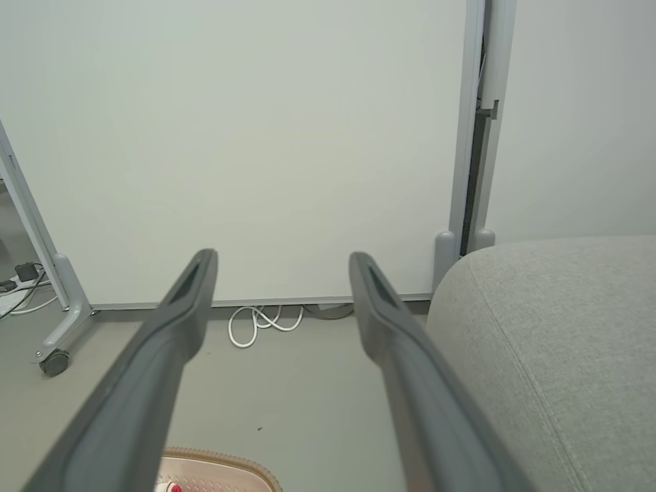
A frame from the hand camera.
Find the depth of pixel <427, 233>. Measure in cm. Roughly is fine. Format: JSON
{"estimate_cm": 76}
Quick one: depth of pixel <359, 239>, in cm? Roughly is fine. Format: JSON
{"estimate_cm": 76}
How far off is pixel <413, 158> from pixel <482, 363>, in cm? Roughly is fine. Format: JSON
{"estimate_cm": 44}
Between pixel <11, 441> and pixel <452, 52>, what's the distance, in cm? Roughly is fine. Format: JSON
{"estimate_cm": 112}
Which is the closer of the two, pixel <11, 441> or pixel <564, 406>? Format: JSON
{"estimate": "pixel <564, 406>"}
the depth at pixel <482, 363>, in cm? Roughly is fine. Format: JSON
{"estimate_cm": 35}
